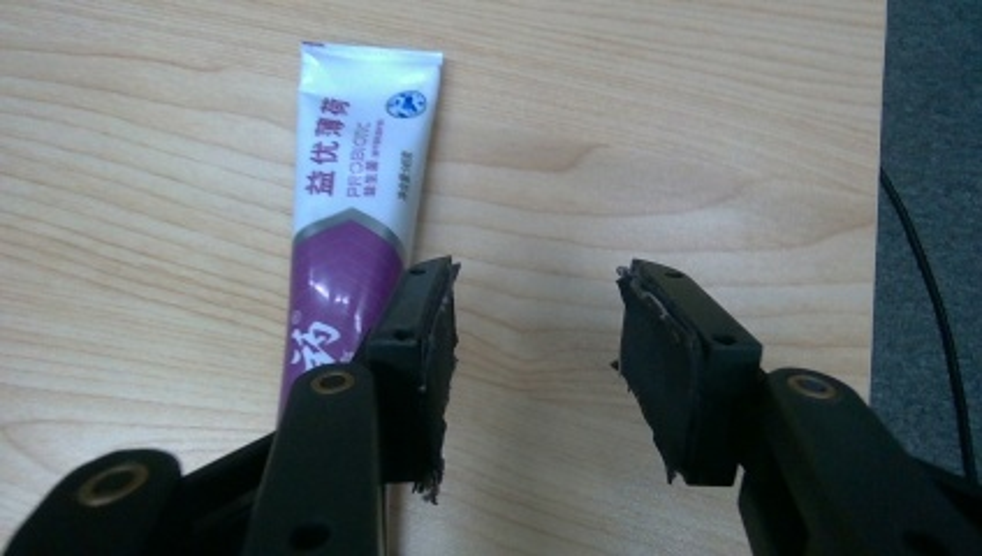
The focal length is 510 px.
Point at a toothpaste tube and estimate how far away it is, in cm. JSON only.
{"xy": [369, 86], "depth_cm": 16.3}
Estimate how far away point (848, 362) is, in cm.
14.9
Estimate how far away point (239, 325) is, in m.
0.154
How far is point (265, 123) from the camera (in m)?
0.171
